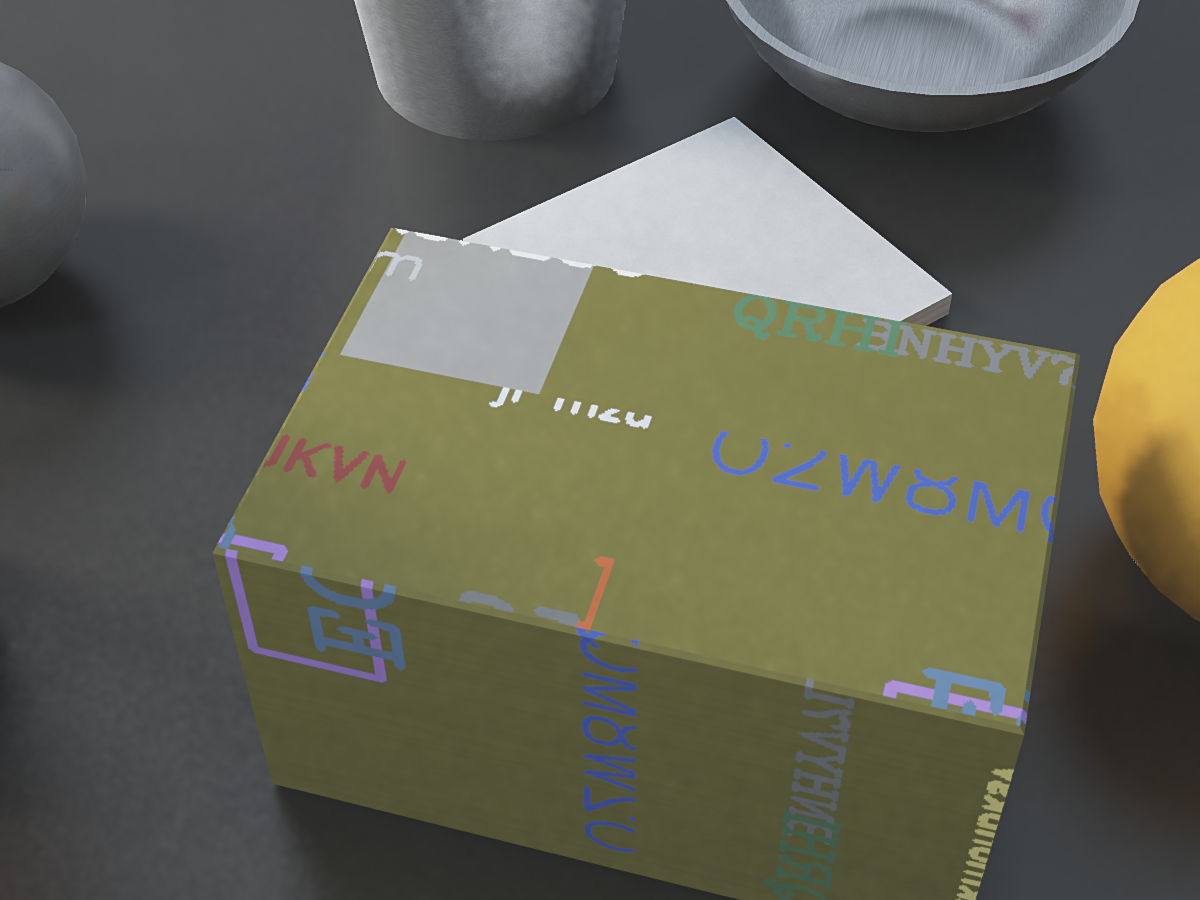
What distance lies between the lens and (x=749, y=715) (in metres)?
0.265

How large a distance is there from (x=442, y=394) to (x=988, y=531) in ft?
0.293

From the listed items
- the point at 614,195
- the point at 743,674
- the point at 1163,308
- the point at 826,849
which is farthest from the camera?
the point at 614,195

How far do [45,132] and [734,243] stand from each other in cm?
15.1

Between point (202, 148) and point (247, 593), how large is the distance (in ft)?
0.644

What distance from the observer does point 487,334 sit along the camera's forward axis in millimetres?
304

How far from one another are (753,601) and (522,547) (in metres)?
0.036

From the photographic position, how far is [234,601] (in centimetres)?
28.1

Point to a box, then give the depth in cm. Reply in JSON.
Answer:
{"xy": [655, 573], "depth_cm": 26.9}

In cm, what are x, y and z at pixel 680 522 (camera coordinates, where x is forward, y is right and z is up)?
(27.6, 1.2, -1.1)

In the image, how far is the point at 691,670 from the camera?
261mm

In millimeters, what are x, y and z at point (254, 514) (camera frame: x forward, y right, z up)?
(277, -53, -10)

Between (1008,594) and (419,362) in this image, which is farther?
(419,362)

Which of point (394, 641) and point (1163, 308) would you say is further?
point (1163, 308)

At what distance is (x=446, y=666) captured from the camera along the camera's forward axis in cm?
27.8

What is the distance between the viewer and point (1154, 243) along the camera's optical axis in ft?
1.371

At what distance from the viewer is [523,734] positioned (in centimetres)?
28.6

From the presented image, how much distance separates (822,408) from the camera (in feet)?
0.957
